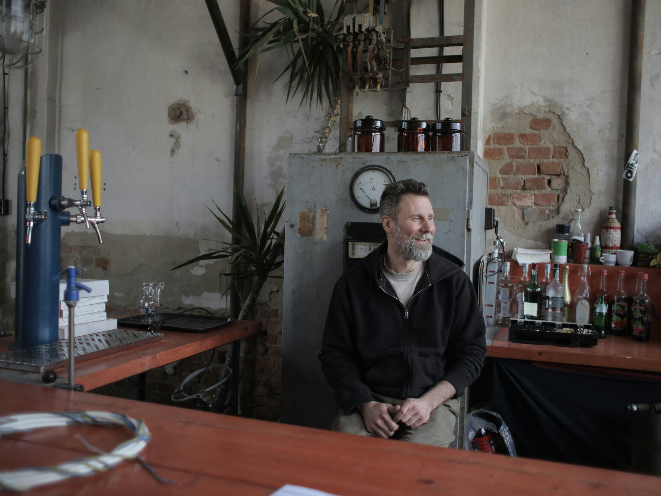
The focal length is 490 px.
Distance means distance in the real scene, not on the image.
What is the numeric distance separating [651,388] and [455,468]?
1.62 m

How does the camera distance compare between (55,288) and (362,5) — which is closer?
(55,288)

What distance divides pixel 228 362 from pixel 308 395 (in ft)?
1.87

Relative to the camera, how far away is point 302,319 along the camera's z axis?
2.30m

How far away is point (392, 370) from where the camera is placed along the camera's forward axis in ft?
6.00

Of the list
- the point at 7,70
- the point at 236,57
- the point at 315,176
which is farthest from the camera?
the point at 7,70

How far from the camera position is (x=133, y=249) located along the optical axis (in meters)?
3.67

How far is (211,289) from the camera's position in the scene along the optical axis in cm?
348

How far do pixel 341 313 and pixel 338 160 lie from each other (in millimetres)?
716

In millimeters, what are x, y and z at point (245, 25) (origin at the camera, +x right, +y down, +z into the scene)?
(-571, -1496, 3310)

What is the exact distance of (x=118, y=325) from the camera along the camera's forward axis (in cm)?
215

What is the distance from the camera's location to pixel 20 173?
1668mm

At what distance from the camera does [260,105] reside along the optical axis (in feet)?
10.9

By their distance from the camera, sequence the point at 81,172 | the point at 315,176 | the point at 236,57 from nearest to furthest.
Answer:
the point at 81,172
the point at 315,176
the point at 236,57

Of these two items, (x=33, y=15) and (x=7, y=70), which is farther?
(x=7, y=70)

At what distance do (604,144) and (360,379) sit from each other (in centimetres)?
201

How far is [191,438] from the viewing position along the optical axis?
99 cm

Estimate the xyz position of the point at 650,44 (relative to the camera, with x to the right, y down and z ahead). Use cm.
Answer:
(176, -112, 264)

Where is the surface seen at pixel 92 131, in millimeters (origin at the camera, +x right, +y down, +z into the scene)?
(-1795, -878, 3765)

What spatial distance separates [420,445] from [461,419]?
125 centimetres

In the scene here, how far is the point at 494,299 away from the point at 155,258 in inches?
93.8

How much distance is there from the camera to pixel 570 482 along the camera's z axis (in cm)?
82

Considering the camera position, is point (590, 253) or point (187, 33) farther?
point (187, 33)
